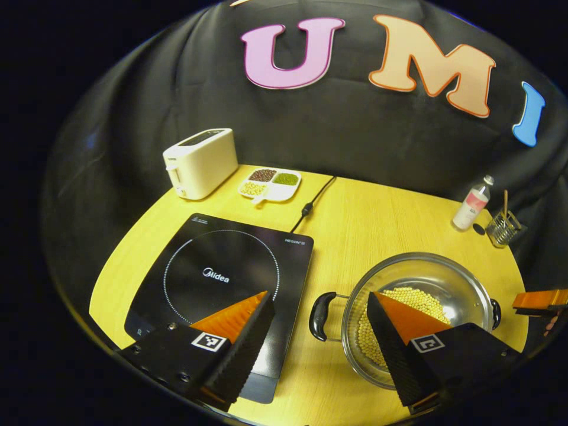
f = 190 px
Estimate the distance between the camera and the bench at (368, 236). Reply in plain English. In this image, the depth of the bench at (368, 236) is roughly 365 mm.
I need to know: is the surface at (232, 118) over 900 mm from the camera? No
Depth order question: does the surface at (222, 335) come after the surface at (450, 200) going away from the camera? No
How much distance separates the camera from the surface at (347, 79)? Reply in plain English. The surface at (347, 79) is at a depth of 334 mm.
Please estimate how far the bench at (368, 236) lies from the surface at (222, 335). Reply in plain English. In the real scene, the bench at (368, 236) and the surface at (222, 335) are separated by 357 mm, point to point.
